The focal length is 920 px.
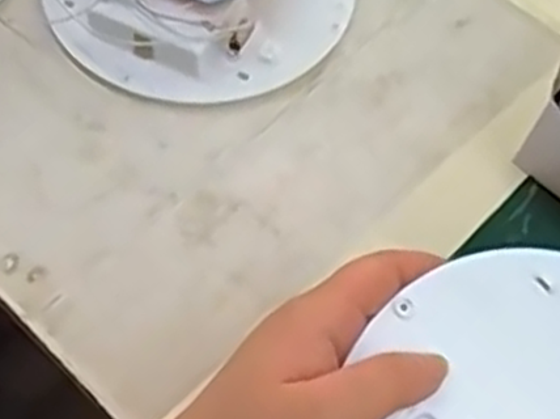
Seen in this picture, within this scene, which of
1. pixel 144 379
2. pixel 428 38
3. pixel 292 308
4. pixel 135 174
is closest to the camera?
pixel 292 308

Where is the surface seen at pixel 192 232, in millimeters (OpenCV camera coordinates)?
(-37, 10, 390)

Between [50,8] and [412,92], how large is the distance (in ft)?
0.573

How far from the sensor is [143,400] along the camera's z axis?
0.362 m

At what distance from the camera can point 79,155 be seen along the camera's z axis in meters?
0.407

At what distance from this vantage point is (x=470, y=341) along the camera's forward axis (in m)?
0.326

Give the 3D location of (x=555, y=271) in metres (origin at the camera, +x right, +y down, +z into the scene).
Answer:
(0.100, 0.022, 0.335)

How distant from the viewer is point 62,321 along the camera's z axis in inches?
14.59

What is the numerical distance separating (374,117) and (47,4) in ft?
0.534

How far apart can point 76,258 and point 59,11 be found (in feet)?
0.402

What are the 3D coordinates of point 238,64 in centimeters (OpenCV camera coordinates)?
(-1.9, -6.7, 42.1)

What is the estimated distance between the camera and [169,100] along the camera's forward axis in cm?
42.0

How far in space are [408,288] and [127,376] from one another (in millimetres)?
118

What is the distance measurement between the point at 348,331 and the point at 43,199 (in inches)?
6.16

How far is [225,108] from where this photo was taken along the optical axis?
42.2 centimetres

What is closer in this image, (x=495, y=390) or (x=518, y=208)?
(x=495, y=390)

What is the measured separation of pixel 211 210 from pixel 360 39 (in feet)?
0.381

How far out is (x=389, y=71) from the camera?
43.5 cm

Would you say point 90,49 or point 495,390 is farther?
point 90,49

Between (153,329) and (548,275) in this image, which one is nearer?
(548,275)

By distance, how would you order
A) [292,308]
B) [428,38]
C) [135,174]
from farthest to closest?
[428,38]
[135,174]
[292,308]

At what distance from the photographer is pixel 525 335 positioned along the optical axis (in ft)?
1.079

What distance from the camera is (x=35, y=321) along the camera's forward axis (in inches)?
14.43
